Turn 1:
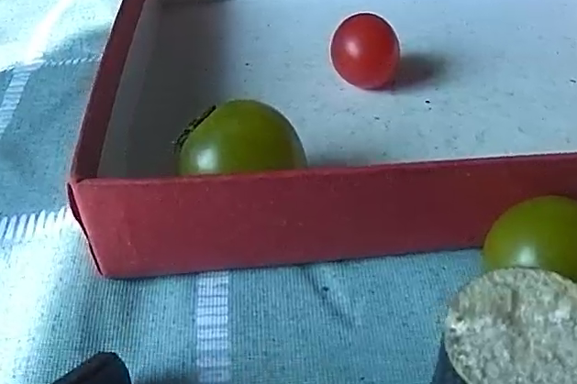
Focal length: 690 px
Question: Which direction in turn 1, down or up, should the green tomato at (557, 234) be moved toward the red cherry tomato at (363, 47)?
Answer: up

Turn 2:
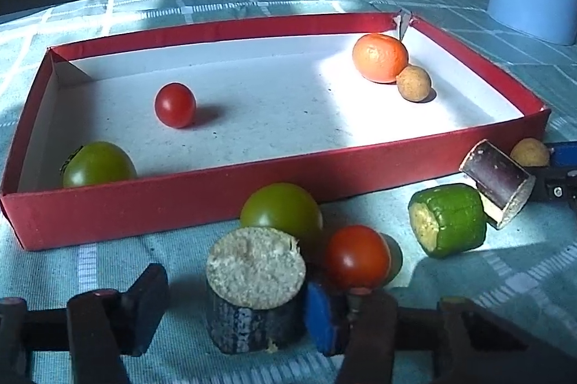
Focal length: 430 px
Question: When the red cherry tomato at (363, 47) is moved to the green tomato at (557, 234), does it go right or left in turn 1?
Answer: right

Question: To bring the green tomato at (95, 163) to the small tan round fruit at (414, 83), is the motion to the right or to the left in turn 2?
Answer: right

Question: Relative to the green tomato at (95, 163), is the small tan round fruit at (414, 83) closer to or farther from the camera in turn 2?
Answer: farther

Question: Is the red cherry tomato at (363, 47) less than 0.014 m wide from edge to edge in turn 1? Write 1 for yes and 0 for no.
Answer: 0

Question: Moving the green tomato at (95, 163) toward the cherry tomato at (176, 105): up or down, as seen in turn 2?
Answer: up

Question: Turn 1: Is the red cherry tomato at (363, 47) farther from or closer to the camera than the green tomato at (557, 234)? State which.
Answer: farther

